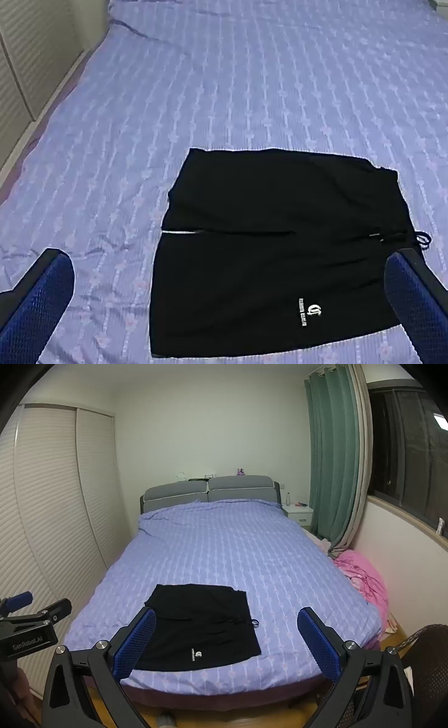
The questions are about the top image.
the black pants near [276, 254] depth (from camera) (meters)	0.69
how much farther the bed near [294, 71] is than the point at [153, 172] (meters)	0.25
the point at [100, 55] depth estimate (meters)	1.40
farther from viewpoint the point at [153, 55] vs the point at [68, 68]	point at [68, 68]
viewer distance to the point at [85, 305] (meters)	0.67
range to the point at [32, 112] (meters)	1.91
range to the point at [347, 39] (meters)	1.28
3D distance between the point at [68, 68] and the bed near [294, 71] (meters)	1.77
